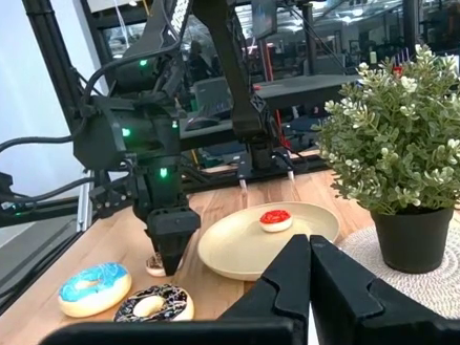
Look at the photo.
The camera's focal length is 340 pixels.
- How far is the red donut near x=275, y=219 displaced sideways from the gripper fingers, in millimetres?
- 15 millimetres to the left, approximately.
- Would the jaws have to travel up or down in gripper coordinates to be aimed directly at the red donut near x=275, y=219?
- It's down.
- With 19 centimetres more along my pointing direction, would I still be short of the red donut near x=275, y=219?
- Yep
